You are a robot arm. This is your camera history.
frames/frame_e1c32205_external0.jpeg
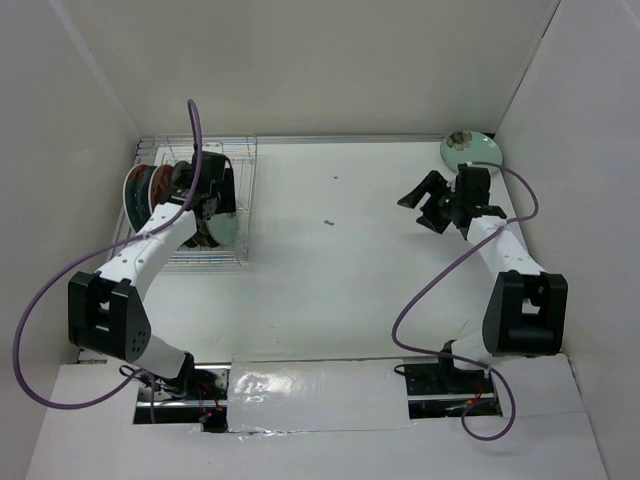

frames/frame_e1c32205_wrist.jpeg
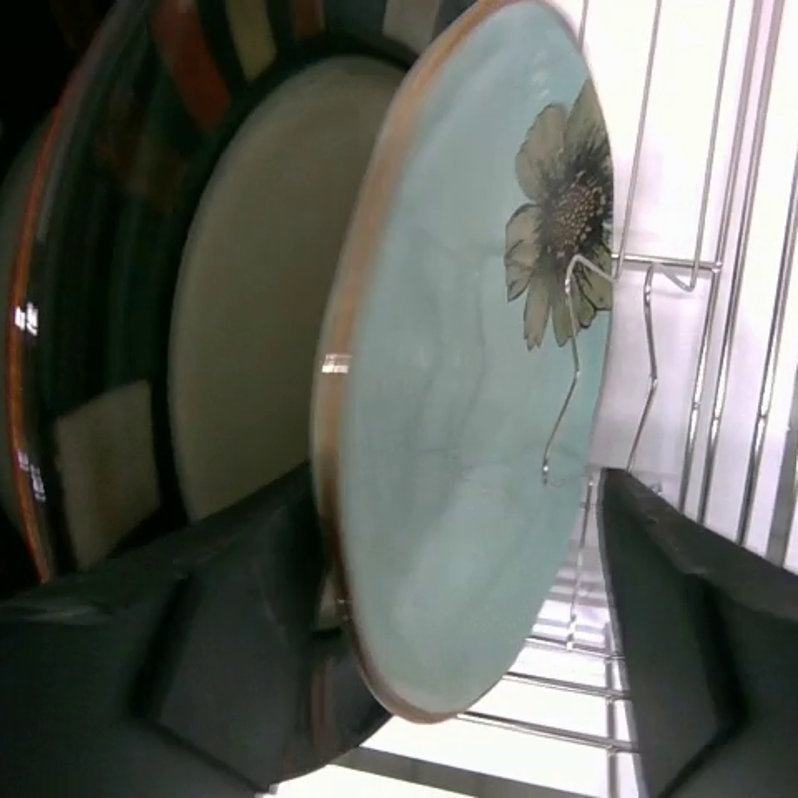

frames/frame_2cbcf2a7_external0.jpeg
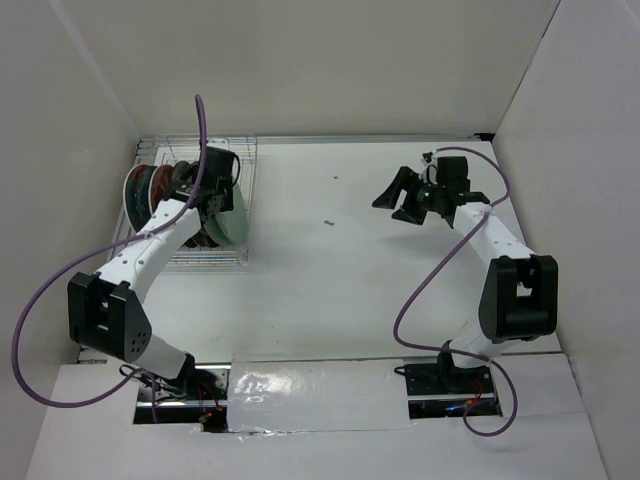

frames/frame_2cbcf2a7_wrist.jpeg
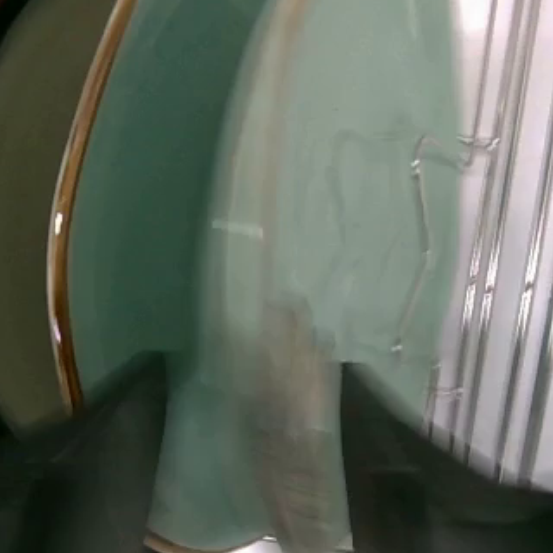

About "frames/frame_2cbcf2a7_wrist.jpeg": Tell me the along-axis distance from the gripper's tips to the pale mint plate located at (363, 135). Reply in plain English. The forward distance from the fingertips along the approach axis to the pale mint plate located at (363, 135) is 8.3 cm.
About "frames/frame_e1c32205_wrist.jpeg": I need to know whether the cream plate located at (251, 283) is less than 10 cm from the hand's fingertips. yep
